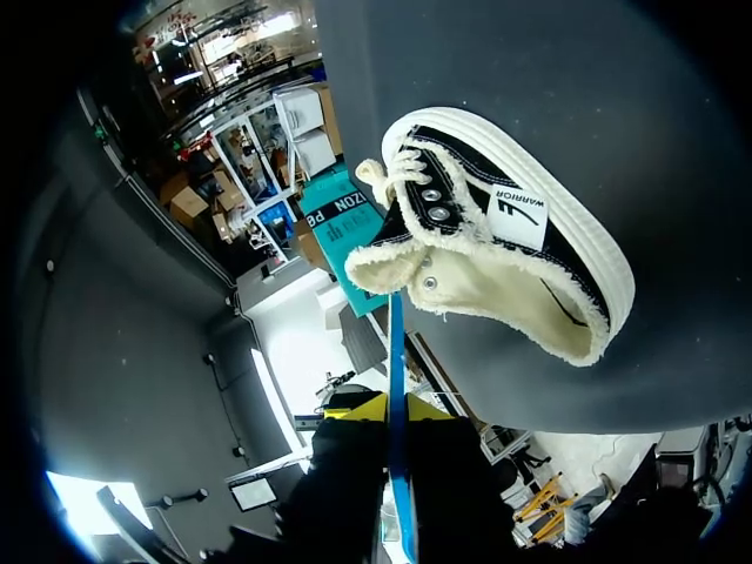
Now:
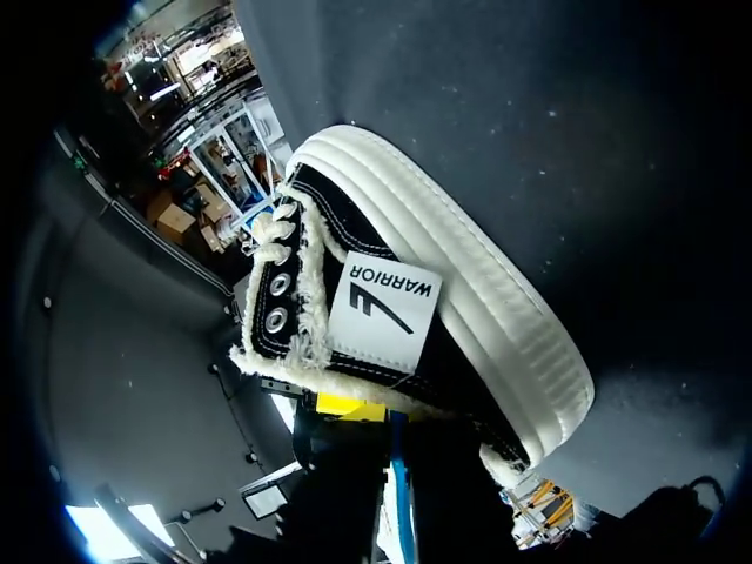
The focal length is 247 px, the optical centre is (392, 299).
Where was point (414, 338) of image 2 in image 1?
[539, 228]
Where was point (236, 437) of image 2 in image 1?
[225, 429]
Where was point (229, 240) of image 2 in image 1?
[238, 231]
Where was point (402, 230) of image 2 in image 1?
[521, 174]
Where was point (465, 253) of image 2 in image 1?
[555, 191]
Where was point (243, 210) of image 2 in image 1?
[256, 203]
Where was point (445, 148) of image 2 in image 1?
[544, 133]
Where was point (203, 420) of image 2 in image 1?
[194, 408]
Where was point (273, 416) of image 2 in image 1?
[263, 411]
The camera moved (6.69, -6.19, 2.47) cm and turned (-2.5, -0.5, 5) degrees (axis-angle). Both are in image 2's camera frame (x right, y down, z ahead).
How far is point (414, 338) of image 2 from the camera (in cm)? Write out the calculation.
Match in image 1: (539, 228)
Lens distortion: too large to triangulate
Depth ≈ 8.0 cm
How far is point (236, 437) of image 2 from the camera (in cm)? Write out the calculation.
Match in image 1: (225, 429)
Lens distortion: too large to triangulate
Depth ≈ 247.4 cm
